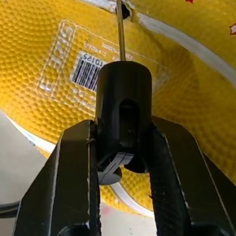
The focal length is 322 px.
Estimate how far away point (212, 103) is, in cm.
10.0
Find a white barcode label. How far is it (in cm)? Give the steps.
Location: (90, 71)
Edges: (82, 85), (94, 56)
Apparent span = sqrt((94 - 82)^2 + (85 - 56)^2) = 31 px
Actual span: about 1.3 cm
Distance from the camera = focal length * actual span / apparent span = 322 * 1.3 / 31 = 13.5 cm
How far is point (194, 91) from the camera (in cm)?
10.6
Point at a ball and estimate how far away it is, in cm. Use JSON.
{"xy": [218, 71], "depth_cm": 9.8}
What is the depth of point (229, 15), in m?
0.091
